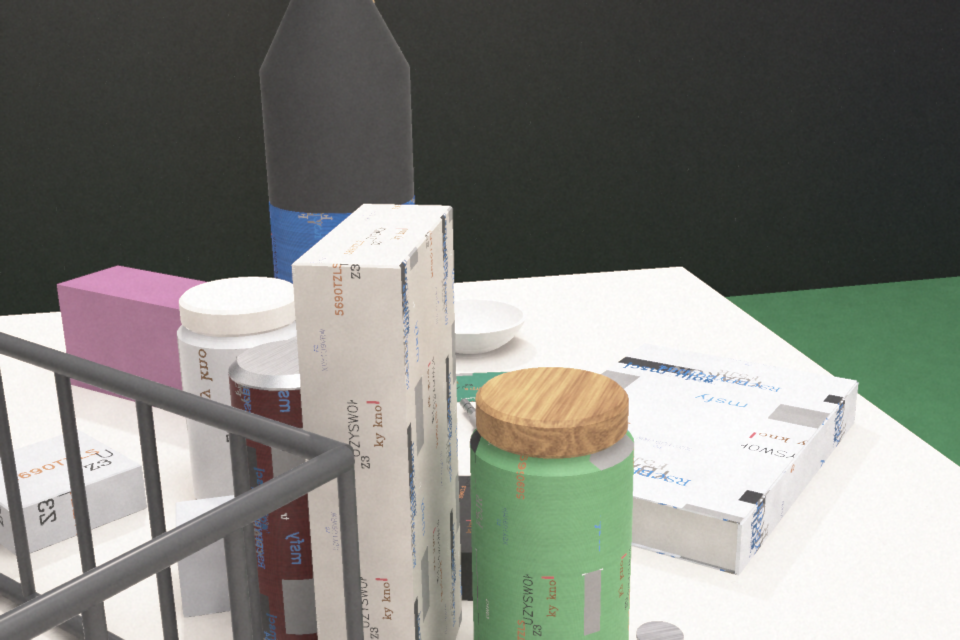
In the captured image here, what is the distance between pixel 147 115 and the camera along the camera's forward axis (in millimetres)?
2981

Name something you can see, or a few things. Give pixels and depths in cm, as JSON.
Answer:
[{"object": "box", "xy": [52, 491], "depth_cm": 60.5}, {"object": "bowl", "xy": [485, 320], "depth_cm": 92.1}]

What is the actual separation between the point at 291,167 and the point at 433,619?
11.62 inches

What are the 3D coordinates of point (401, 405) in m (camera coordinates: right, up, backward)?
(-0.028, -0.030, -0.399)

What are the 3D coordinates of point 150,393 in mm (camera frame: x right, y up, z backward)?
(-125, -28, -432)

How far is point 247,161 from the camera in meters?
3.08

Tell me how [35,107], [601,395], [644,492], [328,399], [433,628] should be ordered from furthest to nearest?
[35,107], [644,492], [433,628], [601,395], [328,399]

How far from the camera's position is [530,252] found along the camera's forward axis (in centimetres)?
334.2

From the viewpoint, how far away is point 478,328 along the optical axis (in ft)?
3.01

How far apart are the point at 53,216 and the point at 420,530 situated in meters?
2.82

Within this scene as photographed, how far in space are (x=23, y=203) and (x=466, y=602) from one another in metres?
2.74

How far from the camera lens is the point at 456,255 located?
3.29 metres

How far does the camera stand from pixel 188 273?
3132mm

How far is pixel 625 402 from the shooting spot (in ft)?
1.40

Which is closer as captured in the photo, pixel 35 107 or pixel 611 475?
pixel 611 475

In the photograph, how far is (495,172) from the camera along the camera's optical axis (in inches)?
127.69

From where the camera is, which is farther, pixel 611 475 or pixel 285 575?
pixel 285 575

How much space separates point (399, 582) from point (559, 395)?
9.2 centimetres
